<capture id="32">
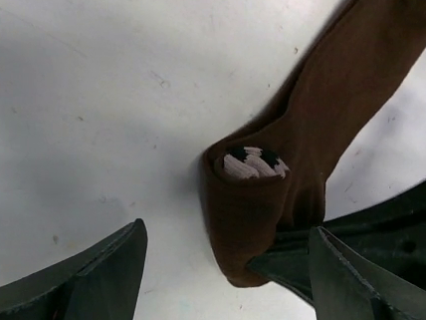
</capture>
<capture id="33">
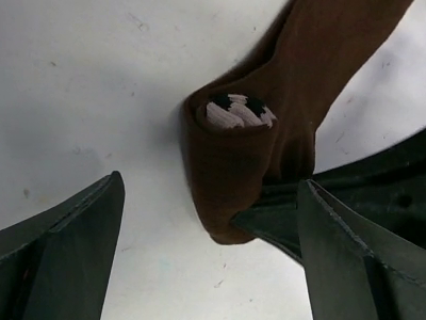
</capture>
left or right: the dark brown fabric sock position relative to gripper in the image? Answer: Right.
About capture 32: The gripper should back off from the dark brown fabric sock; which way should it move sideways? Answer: Left.
